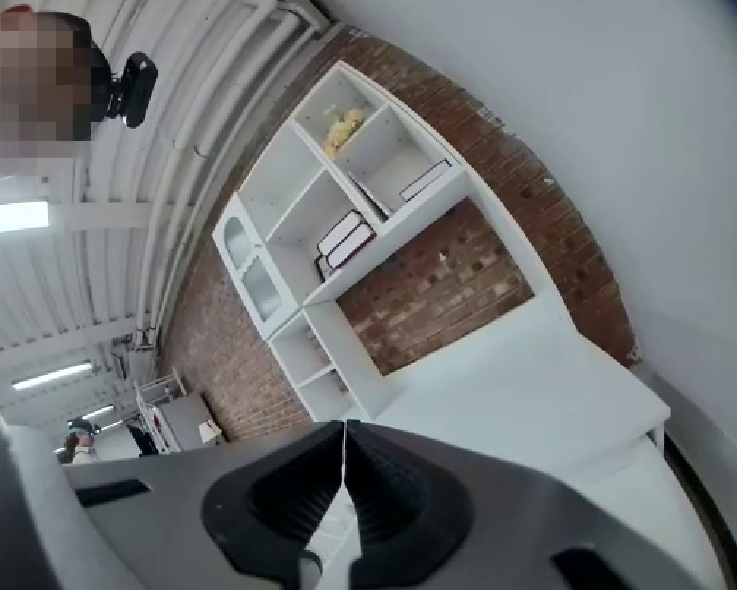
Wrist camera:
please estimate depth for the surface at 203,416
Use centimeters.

I'd say 189.4 centimeters.

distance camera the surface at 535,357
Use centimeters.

About 51.9 centimeters.

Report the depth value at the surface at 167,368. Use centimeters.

Maybe 264.5 centimeters.

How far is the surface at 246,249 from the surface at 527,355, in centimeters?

approx 115.3 centimeters

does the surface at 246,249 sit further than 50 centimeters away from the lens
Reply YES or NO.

YES.

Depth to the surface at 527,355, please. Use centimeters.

The camera is 56.2 centimeters from the surface at 527,355.

